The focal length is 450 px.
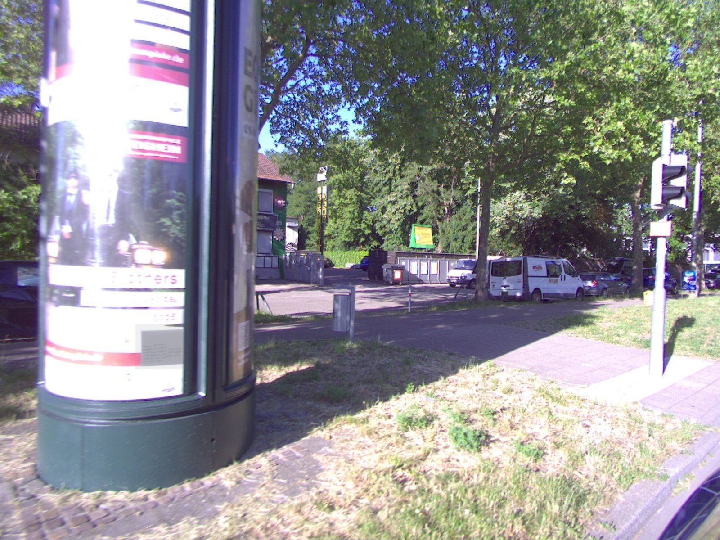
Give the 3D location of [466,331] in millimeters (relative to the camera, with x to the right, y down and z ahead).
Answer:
(2190, 1209, 9207)

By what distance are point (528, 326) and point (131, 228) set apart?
30.3 feet

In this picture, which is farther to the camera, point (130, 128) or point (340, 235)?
point (340, 235)

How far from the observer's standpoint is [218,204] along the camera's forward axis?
9.75 ft

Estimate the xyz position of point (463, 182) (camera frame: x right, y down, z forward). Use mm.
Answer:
(10810, -8880, 46854)

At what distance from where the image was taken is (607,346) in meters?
8.24

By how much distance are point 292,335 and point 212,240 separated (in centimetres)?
568

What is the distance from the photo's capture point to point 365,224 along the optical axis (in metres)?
51.4

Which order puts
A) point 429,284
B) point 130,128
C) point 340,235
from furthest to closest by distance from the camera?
point 340,235 → point 429,284 → point 130,128

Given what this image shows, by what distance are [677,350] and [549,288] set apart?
33.7 ft

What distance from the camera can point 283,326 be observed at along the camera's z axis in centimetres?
958

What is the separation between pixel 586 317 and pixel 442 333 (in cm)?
489

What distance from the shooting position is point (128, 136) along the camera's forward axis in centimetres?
276

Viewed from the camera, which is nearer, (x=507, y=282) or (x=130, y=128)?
(x=130, y=128)

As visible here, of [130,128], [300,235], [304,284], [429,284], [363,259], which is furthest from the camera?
[300,235]

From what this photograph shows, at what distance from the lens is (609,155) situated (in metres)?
11.1

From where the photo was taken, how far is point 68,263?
280 cm

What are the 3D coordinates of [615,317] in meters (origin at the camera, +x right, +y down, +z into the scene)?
(6.58, 1.18, 11.61)

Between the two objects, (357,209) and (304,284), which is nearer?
(304,284)

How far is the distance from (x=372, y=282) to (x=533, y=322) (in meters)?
20.7

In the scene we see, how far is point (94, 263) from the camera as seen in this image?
2801 millimetres

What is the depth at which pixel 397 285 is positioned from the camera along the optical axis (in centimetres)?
2973

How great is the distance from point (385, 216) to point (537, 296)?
28776 millimetres
